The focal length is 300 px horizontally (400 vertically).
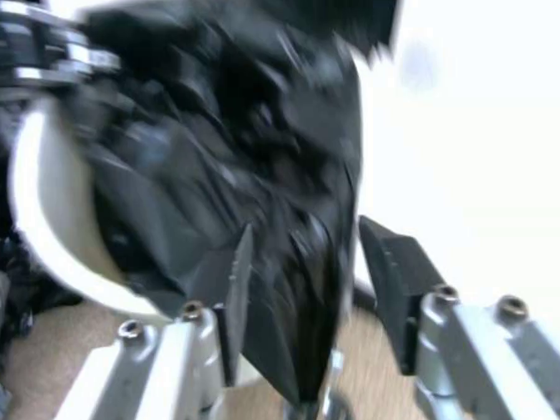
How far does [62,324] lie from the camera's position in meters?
0.531

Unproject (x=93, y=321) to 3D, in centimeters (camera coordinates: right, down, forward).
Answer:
(-33.7, 15.1, 54.5)

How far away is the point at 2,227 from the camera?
0.456 m

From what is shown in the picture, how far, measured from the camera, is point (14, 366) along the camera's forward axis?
18.25 inches

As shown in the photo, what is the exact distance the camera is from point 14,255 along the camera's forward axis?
1.526ft

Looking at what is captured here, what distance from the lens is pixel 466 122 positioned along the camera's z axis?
42.6 cm

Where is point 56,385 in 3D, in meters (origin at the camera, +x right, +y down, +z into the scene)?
(-0.349, 0.206, 0.469)

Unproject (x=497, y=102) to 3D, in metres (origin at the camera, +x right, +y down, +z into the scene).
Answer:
(0.295, -0.109, 0.405)

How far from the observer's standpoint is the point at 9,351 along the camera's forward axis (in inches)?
18.52

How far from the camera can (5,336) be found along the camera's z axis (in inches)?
18.16

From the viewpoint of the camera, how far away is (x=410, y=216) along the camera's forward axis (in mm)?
500

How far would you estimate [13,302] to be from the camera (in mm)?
467
